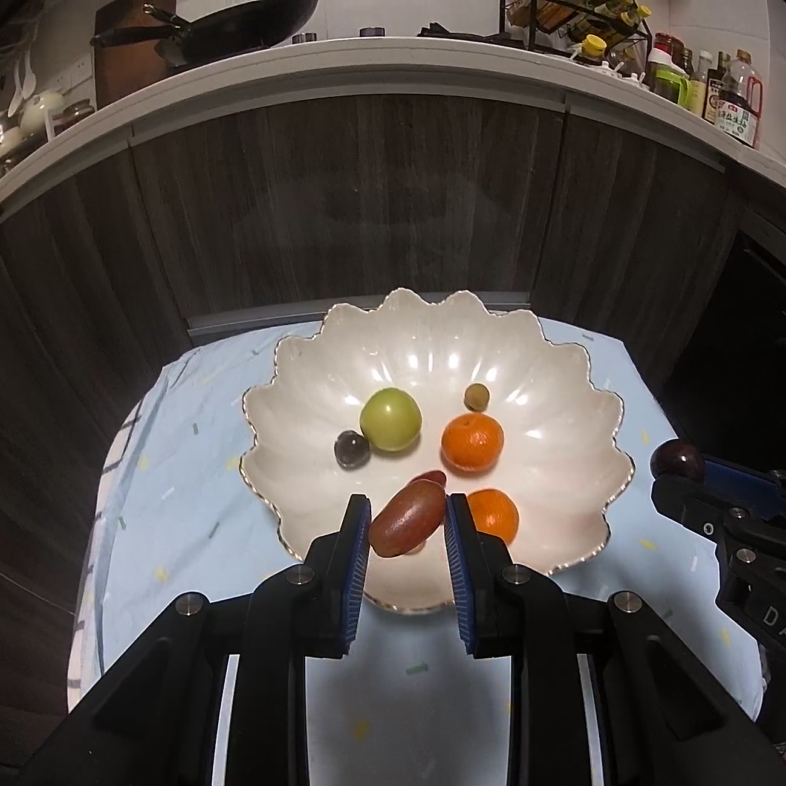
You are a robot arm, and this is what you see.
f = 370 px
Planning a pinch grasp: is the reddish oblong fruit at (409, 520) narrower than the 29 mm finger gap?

yes

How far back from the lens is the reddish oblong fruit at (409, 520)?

11.2 cm

